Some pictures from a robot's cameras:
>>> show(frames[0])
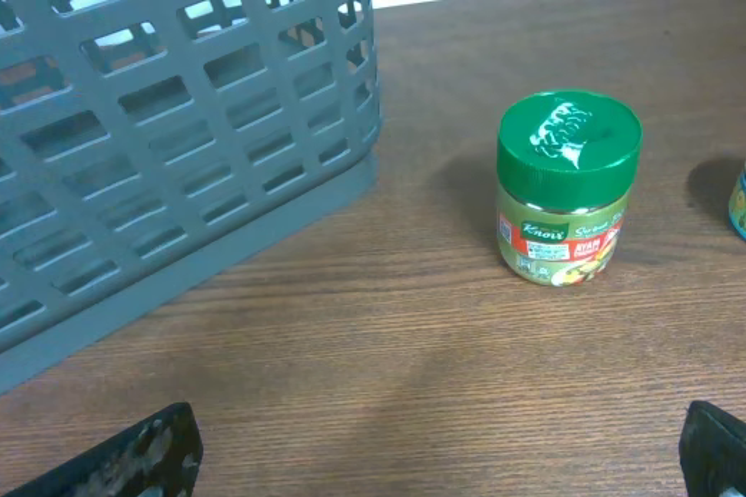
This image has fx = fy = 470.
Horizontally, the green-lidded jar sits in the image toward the right.
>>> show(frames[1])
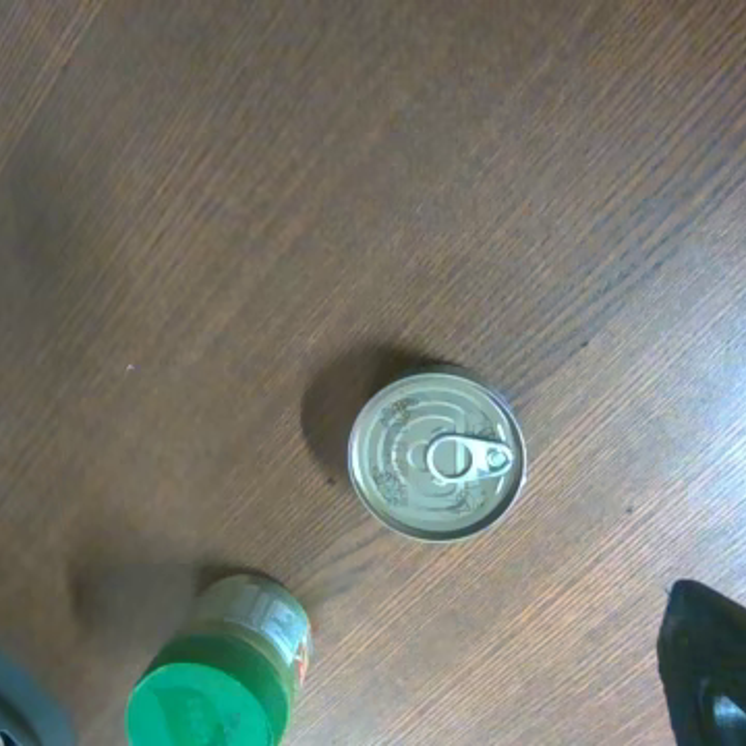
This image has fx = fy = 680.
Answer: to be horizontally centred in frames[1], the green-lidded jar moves right.
